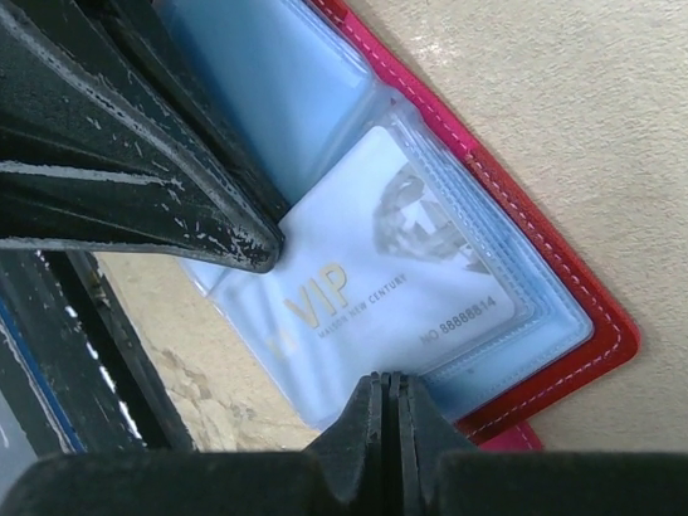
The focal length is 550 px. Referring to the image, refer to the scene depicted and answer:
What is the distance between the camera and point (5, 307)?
0.297 metres

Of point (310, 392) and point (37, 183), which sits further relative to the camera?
point (310, 392)

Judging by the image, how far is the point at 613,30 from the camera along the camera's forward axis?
10.1 centimetres

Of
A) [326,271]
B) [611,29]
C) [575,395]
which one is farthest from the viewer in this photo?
[326,271]

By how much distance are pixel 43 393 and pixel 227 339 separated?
0.510 ft

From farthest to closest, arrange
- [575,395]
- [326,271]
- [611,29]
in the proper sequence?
[326,271] > [575,395] > [611,29]

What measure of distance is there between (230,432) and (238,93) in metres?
0.135

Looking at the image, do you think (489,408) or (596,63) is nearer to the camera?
(596,63)

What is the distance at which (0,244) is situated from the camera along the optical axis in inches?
5.51

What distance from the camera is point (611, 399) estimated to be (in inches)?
4.84

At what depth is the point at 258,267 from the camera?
0.153 meters

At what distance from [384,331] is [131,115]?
7.8 centimetres

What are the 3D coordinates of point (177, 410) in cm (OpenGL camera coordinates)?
(-7.0, -6.5, -24.0)

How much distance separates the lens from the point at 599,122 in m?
0.107

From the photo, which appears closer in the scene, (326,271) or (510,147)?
(510,147)

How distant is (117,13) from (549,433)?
14.2 centimetres

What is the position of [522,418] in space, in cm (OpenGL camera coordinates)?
(4.5, -4.0, -13.3)

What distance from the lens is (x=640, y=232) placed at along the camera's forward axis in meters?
0.109

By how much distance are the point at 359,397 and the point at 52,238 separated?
3.37 inches

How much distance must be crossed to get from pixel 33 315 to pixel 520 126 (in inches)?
10.23

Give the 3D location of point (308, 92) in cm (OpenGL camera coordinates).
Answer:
(-0.8, 4.1, -13.9)

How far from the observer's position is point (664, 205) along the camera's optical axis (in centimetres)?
10.4

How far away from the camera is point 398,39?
12.9 cm
